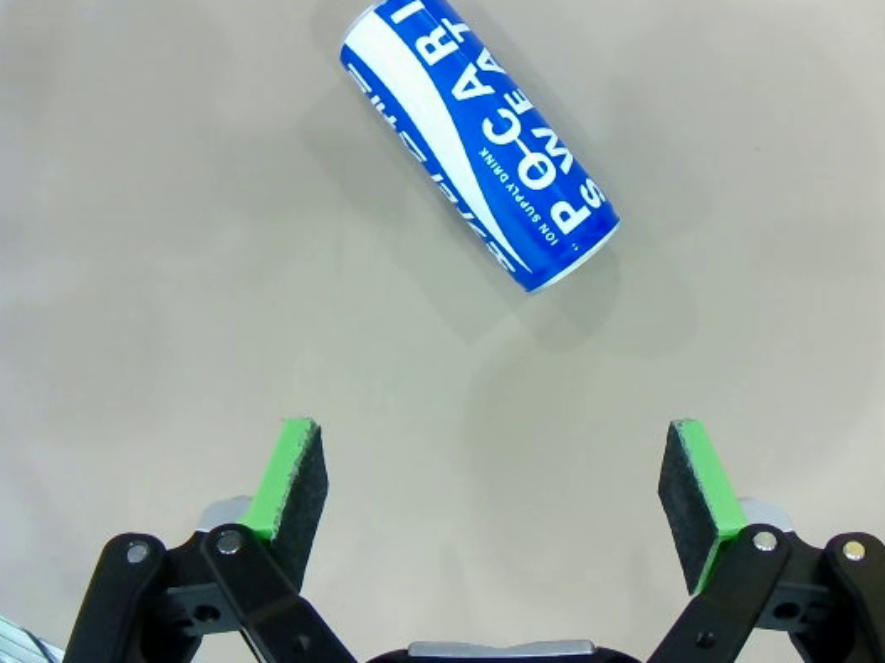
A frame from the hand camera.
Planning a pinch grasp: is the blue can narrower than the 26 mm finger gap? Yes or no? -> no
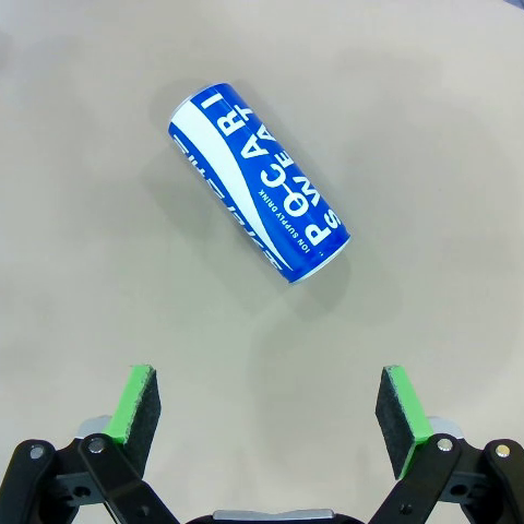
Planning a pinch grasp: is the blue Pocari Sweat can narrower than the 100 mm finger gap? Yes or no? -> yes
